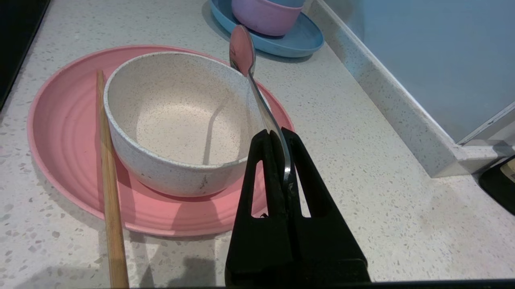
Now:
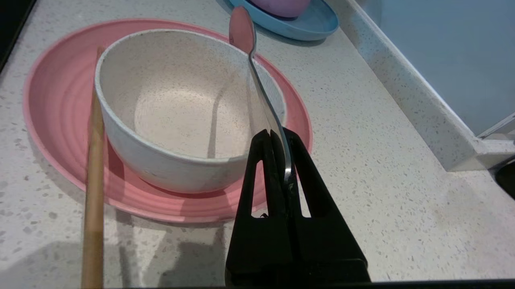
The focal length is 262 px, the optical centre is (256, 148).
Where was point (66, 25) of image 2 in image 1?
[65, 54]
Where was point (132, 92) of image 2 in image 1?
[128, 115]
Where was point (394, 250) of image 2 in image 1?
[380, 255]
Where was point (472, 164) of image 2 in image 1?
[455, 170]
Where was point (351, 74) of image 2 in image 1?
[337, 87]
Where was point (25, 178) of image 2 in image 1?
[30, 200]
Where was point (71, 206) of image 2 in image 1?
[73, 225]
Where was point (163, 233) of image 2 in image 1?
[159, 246]
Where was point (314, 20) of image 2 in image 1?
[300, 37]
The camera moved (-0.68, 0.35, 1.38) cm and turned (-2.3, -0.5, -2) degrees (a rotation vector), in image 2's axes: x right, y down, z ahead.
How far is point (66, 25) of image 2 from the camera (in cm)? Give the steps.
In image 1: (65, 54)
Lens distortion: small
Without the rotation = (65, 54) rotated by (2.3, 0.5, 2) degrees = (69, 36)
Parallax in y = 36 - 25 = 11 px
Pixels from centre = 36 - 148 = -112 px
Depth = (focal length × move down - pixels from centre × move ahead) / parallax = (262 × 0.35 - (-112) × 1.38) / 11 = (91.7 - (-154.56)) / 11 = 246.26 / 11 = 22.4 cm
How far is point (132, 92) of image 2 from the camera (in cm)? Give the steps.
In image 1: (128, 115)
Lens distortion: small
Without the rotation = (128, 115) rotated by (2.3, 0.5, 2) degrees = (131, 100)
Parallax in y = 100 - 92 = 8 px, too small to triangulate
Depth ≈ 17.8 cm
